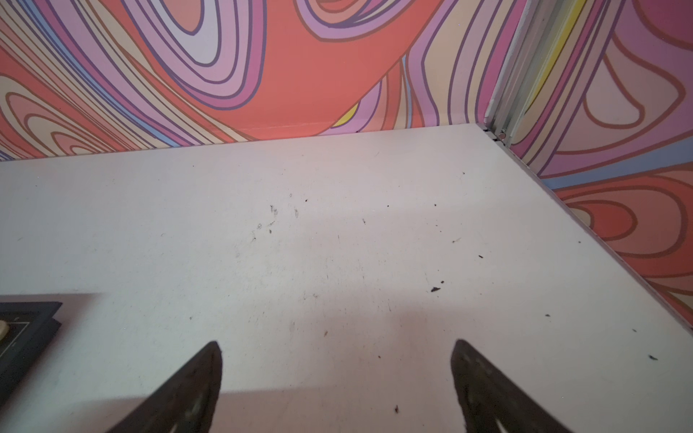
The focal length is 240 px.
Give me the range from the camera to point [269, 302].
=> 195 millimeters
Give me the range from the camera to point [579, 232].
=> 223 millimeters
Give me the range from the camera to point [48, 121].
=> 387 millimeters
Give me the range from the camera to point [502, 84].
=> 375 millimeters
Give me the range from the camera to point [256, 381].
=> 158 millimeters
Give me the range from the camera to point [465, 311].
=> 181 millimeters
How far away does point [605, 141] sit from the point where this was shot?
=> 266 millimeters
If you measured straight from point [256, 381] to point [579, 232] with a ruler, what would you get?
=> 297 millimeters
